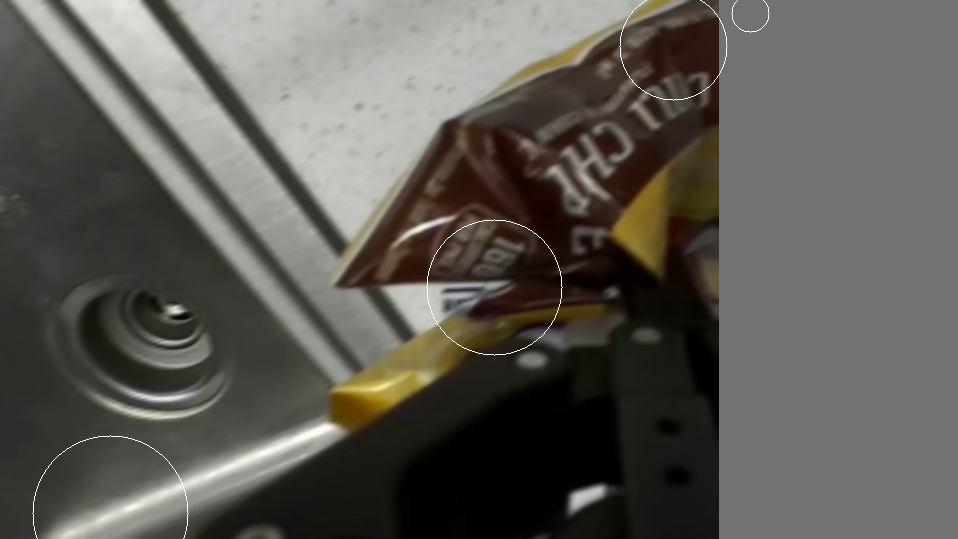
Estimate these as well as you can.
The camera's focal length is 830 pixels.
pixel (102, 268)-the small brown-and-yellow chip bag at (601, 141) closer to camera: small brown-and-yellow chip bag at (601, 141)
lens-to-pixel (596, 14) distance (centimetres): 26.8
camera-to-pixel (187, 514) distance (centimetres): 62.2
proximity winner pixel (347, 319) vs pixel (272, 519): pixel (272, 519)
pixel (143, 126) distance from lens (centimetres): 32.6
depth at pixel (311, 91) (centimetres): 30.2
